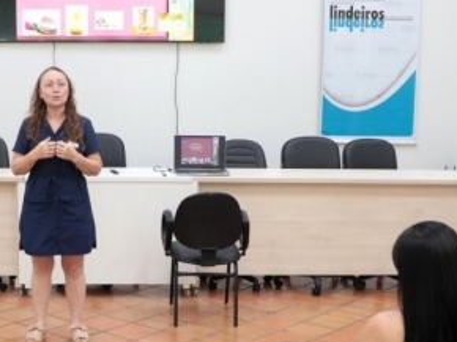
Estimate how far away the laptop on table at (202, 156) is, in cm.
653.5
